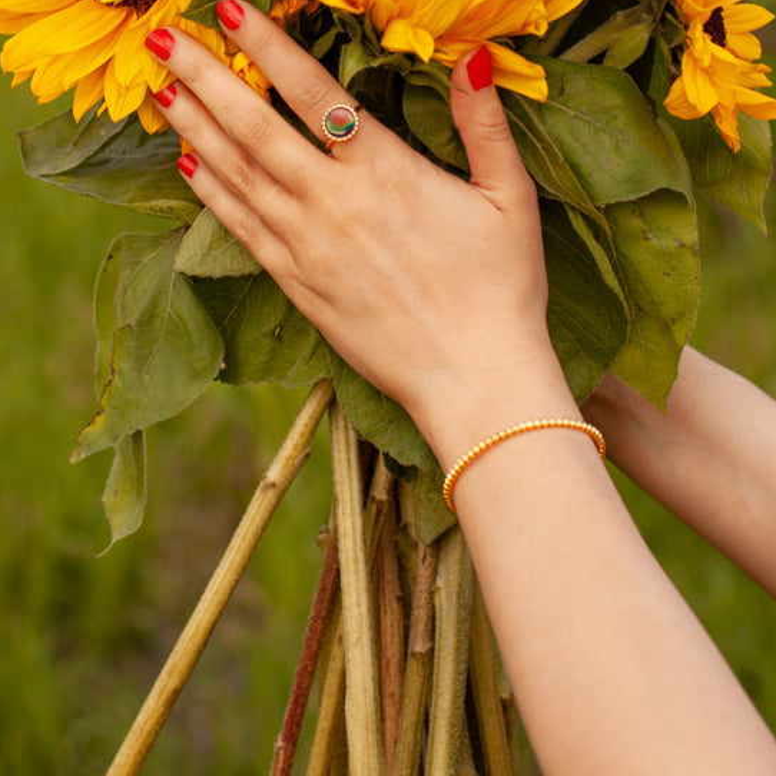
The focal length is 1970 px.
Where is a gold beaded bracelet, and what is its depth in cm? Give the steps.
Location: (507, 435)
Edges: (445, 476), (587, 423)
Size in pixels = sqrt((587 - 445)**2 + (476 - 423)**2) = 152 px
Actual size ~ 5.3 cm
Distance = focal length * actual size / size in pixels = 1970 * 5.3 / 152 = 68.7 cm
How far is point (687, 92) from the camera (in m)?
0.695
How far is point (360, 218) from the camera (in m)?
0.725
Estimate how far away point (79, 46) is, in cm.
73.0
